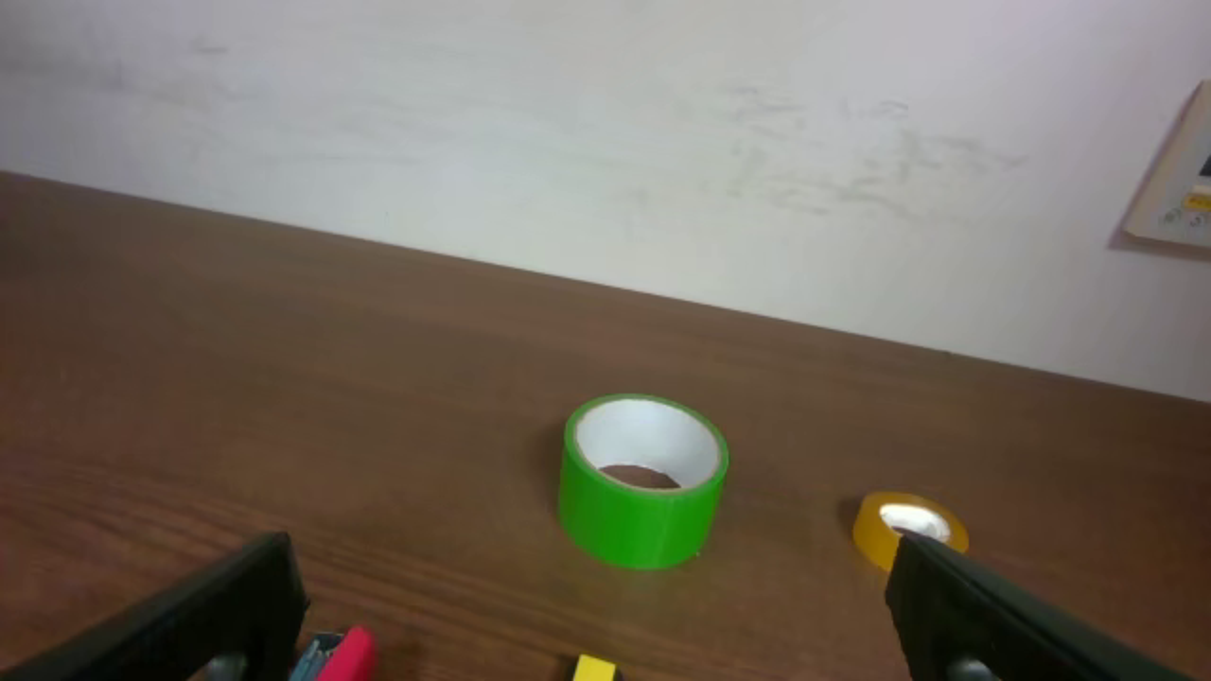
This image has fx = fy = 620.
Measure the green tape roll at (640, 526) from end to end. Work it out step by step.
True span ≈ 9.9 cm
Endpoints: (626, 567), (655, 397)
Span in pixels = √((655 - 626)² + (567 - 397)²) = 172 px
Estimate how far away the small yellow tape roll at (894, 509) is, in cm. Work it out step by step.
True span ≈ 6.2 cm
Endpoints: (854, 531), (965, 531)
Span in pixels = 965 - 854 = 111 px
Distance from the camera = focal length · true span / span in pixels = 620 · 6.2 / 111 = 34.6 cm
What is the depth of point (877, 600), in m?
0.320
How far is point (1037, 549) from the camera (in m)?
0.368
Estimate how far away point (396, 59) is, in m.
0.584
